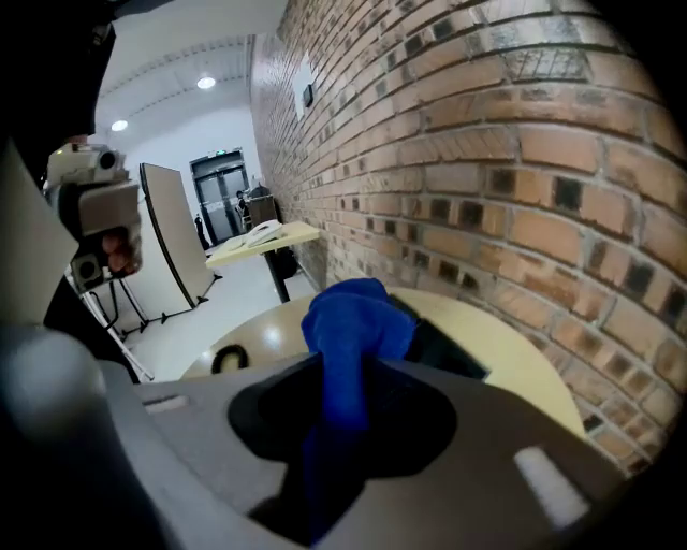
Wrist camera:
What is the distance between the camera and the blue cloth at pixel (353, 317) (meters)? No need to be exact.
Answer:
0.10
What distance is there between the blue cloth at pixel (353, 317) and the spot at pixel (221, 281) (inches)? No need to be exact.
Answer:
114
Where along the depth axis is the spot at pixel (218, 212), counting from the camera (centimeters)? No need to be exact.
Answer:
412
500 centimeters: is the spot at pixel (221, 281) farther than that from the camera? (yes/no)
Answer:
No
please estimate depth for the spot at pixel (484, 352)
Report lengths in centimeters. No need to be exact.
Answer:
18
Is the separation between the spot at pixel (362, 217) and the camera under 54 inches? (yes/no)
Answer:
Yes
